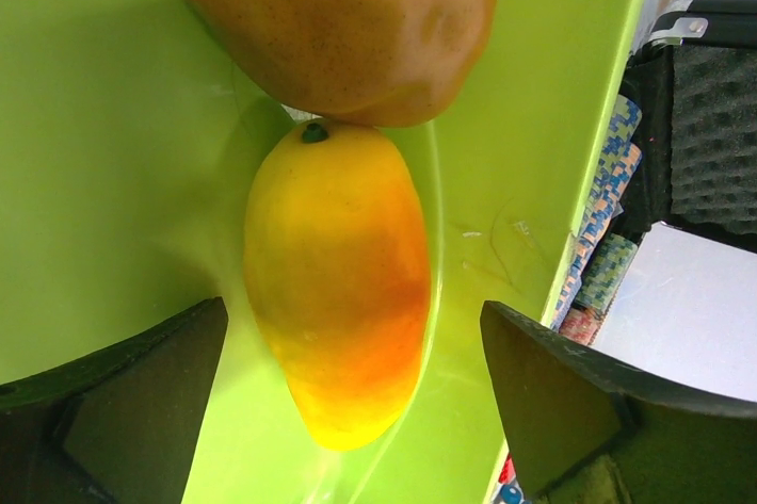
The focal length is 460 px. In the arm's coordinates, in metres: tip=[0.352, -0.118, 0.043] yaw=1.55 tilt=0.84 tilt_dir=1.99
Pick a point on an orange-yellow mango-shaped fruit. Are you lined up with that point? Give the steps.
Orange-yellow mango-shaped fruit: at (336, 256)
Spot straight below the gripper: (349, 310)
Gap right in the image ≈ -0.014 m
Gap up in the image ≈ 0.031 m
Image right, in the arm's axes = (cos(yaw), sin(yaw)) = (cos(1.55), sin(1.55)) = (0.021, 1.000)
Image up, in the arm's axes = (-sin(yaw), cos(yaw)) = (-1.000, 0.021)
Move = gap right · image right + gap up · image up = -0.014 · (0.021, 1.000) + 0.031 · (-1.000, 0.021) = (-0.031, -0.013) m
New position = tip + move = (0.352, -0.118) + (-0.031, -0.013) = (0.321, -0.131) m
Distance to move = √((-0.031)² + (-0.013)²) = 0.034 m
Lined up (within 0.02 m)? 0.034 ≥ 0.02, so no
